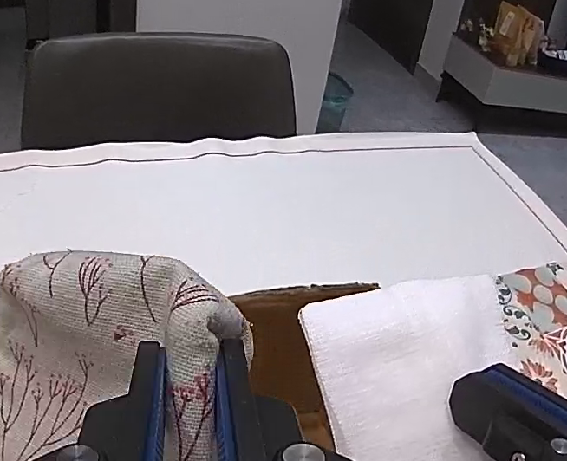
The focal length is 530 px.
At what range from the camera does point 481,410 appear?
5.81 inches

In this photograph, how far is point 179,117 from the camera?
2.304 feet

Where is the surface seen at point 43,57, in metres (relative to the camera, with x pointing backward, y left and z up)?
(-0.619, 0.306, 0.228)

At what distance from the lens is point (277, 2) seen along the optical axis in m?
1.433

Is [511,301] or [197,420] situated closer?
[197,420]

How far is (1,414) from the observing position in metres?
0.123

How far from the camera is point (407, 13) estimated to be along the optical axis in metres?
3.029

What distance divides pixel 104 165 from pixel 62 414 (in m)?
0.538

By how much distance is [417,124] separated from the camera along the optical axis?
2.521 m

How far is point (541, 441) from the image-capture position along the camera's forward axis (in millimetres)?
124

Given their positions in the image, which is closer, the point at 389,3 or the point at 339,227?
the point at 339,227

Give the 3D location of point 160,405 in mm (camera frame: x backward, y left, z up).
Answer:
(-97, 23, -34)

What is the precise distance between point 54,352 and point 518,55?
2726 millimetres

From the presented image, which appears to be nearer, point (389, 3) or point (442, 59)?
point (442, 59)

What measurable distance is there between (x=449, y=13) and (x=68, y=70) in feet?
8.283

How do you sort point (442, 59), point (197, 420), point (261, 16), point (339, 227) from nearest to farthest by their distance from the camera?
point (197, 420)
point (339, 227)
point (261, 16)
point (442, 59)

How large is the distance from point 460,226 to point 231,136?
1.091ft

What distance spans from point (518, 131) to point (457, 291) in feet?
9.242

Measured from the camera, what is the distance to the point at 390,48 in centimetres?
325.3

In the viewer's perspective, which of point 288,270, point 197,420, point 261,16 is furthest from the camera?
point 261,16

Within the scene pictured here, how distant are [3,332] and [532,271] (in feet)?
2.040

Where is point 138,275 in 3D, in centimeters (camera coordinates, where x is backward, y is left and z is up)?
(-12.6, 3.5, -1.1)

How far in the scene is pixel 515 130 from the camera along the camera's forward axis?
2.658 m
